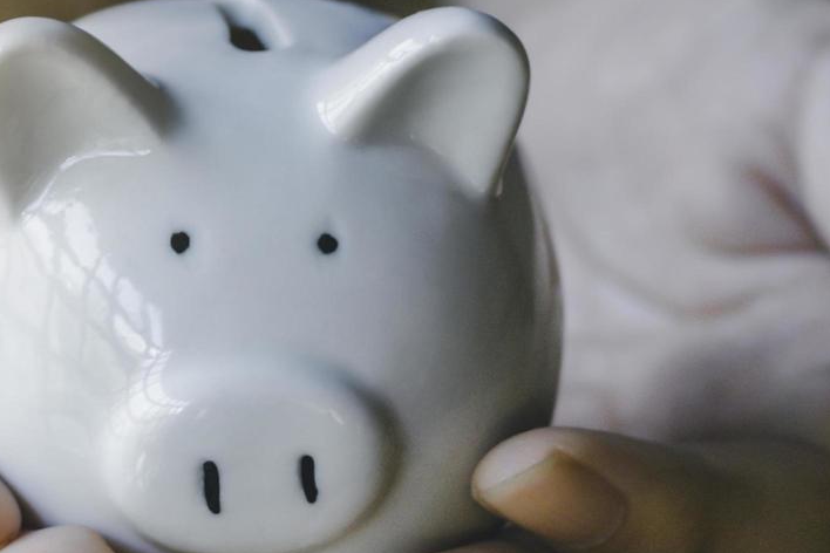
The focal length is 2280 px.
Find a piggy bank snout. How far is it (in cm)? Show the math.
Position in the image: (249, 458)
Edges: (108, 464), (393, 449)
Size in pixels = sqrt((393 - 108)**2 + (464 - 449)**2) = 285 px
Real size ~ 3.2 cm
Distance = focal length * real size / size in pixels = 2280 * 3.2 / 285 = 25.6 cm
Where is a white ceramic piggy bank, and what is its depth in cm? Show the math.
Position in the image: (238, 293)
Edges: (5, 24), (458, 538)
Size in pixels = sqrt((458 - 5)**2 + (538 - 24)**2) = 685 px
Real size ~ 7.9 cm
Distance = focal length * real size / size in pixels = 2280 * 7.9 / 685 = 26.3 cm
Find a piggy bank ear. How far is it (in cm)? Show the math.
Position in the image: (434, 93)
Edges: (318, 83), (523, 100)
Size in pixels = sqrt((523 - 318)**2 + (100 - 83)**2) = 206 px
Real size ~ 2.4 cm
Distance = focal length * real size / size in pixels = 2280 * 2.4 / 206 = 26.6 cm
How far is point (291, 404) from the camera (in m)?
0.256
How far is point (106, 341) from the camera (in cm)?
26.0
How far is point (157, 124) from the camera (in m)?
0.263
